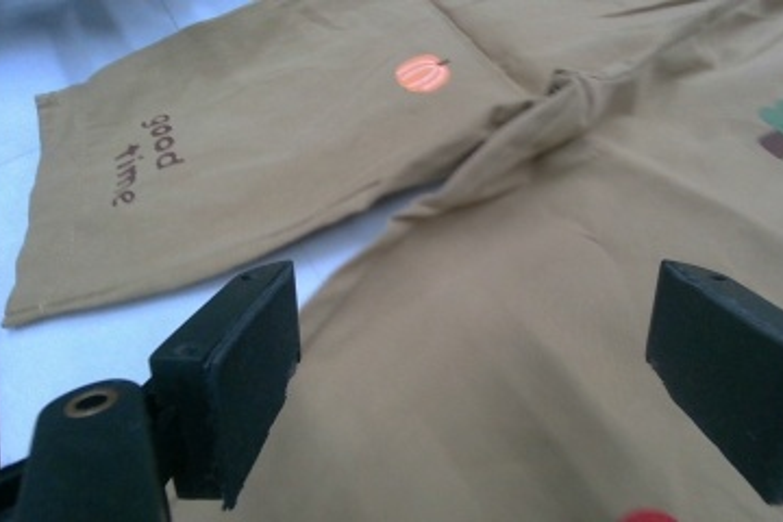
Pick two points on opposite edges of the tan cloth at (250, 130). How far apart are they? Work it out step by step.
Physical size ≈ 21.4 cm
Edges: (28, 229), (463, 36)
Size in the image = √((463 − 28)² + (229 − 36)²) = 476 px
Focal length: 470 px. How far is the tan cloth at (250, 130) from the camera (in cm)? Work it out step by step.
Depth = focal length × physical size ÷ size in the image = 470 × 21.4 ÷ 476 = 21.1 cm
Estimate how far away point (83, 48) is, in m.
0.27
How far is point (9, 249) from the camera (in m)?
0.19
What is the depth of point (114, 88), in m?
0.24
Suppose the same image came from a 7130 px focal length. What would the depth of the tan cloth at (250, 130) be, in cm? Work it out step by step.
Depth = focal length × physical size ÷ size in the image = 7130 × 21.4 ÷ 476 = 320.6 cm
